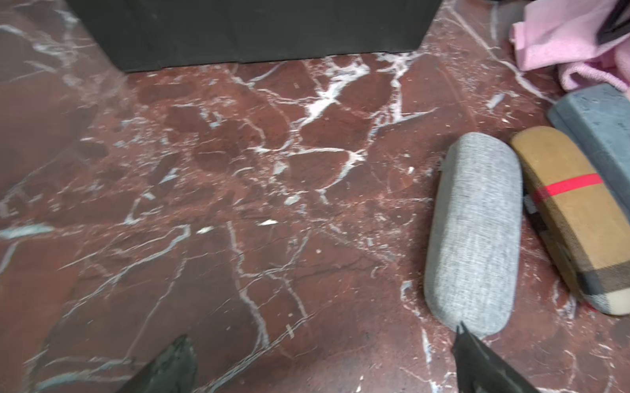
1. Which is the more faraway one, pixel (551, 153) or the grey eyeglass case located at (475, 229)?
pixel (551, 153)
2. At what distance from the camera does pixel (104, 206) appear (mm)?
220 mm
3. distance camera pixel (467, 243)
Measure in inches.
7.6 in
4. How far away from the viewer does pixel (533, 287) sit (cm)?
22.2 cm
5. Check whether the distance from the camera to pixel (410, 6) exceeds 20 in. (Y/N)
N
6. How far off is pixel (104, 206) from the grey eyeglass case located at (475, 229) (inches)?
11.5 in
